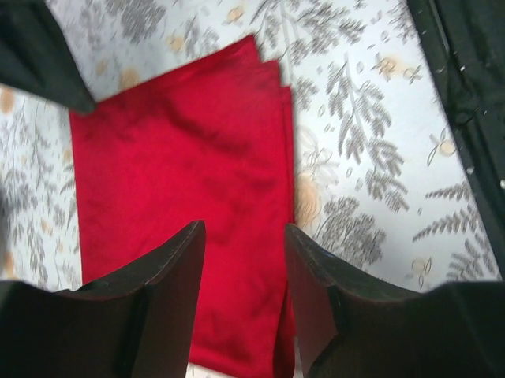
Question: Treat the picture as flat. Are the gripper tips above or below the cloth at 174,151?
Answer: below

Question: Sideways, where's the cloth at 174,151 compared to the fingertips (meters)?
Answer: left: 0.063

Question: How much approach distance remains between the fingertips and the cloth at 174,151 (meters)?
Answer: 0.122

